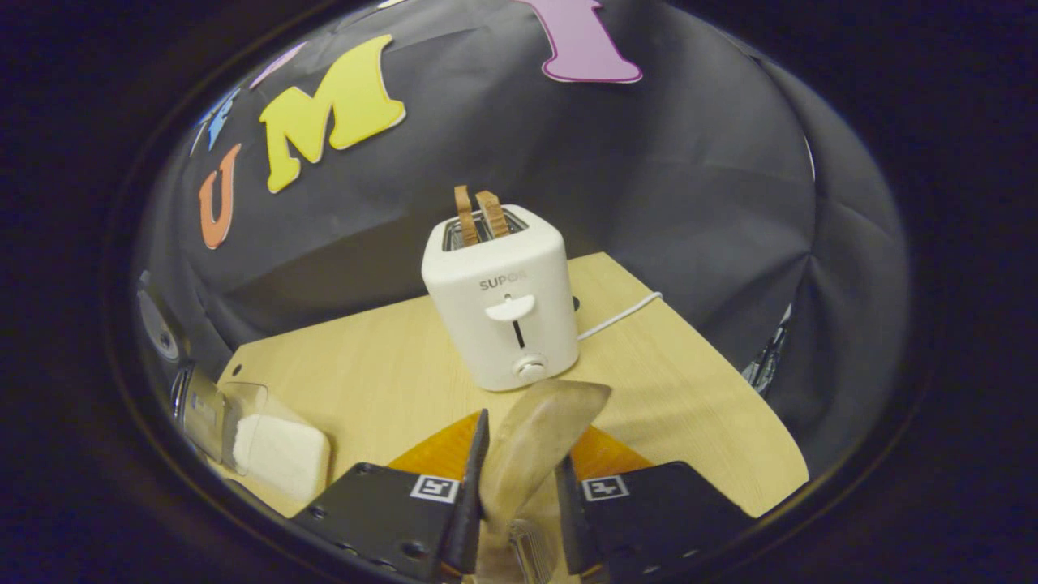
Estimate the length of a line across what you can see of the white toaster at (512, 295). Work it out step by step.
Real size ≈ 11.0 cm
Edges: (440, 315), (568, 280)
Size in the image = √((568 − 440)² + (315 − 280)²) = 133 px
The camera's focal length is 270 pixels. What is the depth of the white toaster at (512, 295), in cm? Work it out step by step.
Distance = focal length × real size ÷ size in the image = 270 × 11.0 ÷ 133 = 22.3 cm
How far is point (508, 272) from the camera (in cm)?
19.5
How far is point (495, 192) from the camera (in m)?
0.360
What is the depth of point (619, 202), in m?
0.393
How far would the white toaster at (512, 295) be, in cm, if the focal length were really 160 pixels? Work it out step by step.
Distance = focal length × real size ÷ size in the image = 160 × 11.0 ÷ 133 = 13.2 cm
